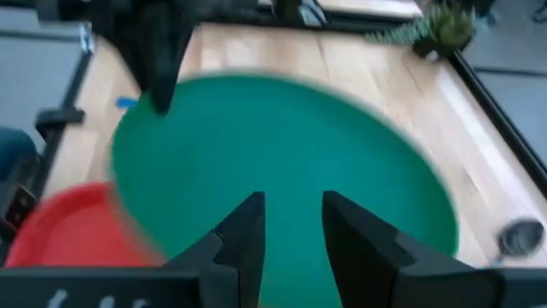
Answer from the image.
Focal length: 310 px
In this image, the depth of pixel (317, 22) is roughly 25.7 inches.
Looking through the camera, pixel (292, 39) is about 24.9 inches away.
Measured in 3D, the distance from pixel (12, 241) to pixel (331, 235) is 14.6 inches.
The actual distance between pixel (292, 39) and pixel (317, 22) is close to 2.8 inches.
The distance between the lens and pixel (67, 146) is 15.8 inches.
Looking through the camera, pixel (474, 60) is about 91.9 inches away.
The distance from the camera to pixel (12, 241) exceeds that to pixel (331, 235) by 8.6 inches.
